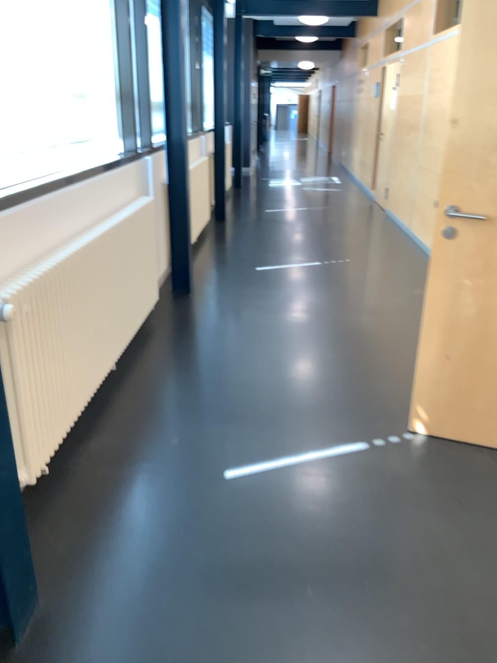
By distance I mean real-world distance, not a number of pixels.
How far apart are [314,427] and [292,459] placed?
0.31 meters

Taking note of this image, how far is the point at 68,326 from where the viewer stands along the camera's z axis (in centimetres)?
244

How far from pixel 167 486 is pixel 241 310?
7.01 ft

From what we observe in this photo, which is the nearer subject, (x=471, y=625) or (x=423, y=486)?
(x=471, y=625)

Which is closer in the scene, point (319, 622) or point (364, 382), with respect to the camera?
point (319, 622)

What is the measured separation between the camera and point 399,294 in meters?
4.53

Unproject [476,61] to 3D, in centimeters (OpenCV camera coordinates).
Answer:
(86, -102, 215)

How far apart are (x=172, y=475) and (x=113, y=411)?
0.62 metres

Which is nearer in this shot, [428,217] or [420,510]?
[420,510]

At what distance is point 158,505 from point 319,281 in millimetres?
3092

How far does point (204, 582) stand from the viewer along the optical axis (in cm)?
185

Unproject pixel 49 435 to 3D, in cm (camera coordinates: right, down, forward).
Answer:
(-80, 42, 230)

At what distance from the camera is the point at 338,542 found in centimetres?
203

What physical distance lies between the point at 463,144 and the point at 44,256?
5.82 feet

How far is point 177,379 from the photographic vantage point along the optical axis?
321 cm

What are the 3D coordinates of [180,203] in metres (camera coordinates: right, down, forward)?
(-0.52, -0.98, 4.37)

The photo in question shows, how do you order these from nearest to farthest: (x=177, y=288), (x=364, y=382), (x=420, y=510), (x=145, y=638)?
(x=145, y=638)
(x=420, y=510)
(x=364, y=382)
(x=177, y=288)

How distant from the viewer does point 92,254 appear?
2.74 m

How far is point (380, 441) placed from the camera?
266cm

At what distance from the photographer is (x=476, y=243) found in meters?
2.30

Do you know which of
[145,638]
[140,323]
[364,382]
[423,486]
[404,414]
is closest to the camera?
[145,638]

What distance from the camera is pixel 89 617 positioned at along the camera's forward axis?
172 cm

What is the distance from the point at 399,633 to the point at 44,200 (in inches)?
82.4
